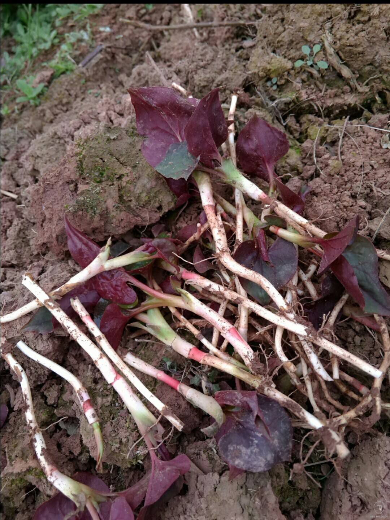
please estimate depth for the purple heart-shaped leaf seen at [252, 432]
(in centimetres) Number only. 25.5
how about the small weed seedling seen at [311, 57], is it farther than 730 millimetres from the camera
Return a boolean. false
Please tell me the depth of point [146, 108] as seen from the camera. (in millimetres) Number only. 299
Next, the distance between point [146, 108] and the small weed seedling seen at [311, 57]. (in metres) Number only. 0.119
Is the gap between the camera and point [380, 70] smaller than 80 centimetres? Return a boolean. true
